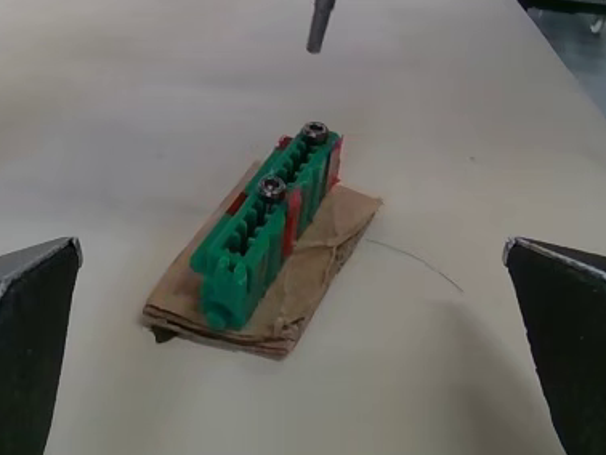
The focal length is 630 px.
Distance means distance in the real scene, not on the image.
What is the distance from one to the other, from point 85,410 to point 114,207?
50 millimetres

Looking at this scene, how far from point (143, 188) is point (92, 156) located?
17 mm

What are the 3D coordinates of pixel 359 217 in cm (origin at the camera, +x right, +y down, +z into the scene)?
(1.2, -0.2, 13.3)

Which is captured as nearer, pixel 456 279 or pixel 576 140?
pixel 456 279

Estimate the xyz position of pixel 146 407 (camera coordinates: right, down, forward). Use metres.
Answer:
(-0.025, 0.028, 0.098)

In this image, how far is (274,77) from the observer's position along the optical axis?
18.1cm

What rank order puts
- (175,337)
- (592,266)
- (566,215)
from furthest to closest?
(566,215)
(175,337)
(592,266)

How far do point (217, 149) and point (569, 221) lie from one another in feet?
0.27

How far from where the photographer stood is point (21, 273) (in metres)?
0.08

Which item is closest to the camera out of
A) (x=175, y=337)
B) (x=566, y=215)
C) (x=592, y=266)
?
(x=592, y=266)

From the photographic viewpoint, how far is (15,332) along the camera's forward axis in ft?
0.24

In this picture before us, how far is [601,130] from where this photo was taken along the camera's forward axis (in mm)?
175

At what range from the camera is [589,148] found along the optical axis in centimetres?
16.8

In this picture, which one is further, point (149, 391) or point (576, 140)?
point (576, 140)

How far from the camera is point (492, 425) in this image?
3.96 inches

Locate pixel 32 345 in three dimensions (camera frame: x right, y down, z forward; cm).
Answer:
(-3.4, 1.5, 7.8)

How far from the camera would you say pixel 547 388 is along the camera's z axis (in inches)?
3.63

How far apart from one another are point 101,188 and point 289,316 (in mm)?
56

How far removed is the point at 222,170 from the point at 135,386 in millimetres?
61

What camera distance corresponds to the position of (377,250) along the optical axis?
131mm

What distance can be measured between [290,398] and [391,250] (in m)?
0.04

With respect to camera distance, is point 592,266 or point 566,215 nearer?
point 592,266

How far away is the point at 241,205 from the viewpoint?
0.399ft
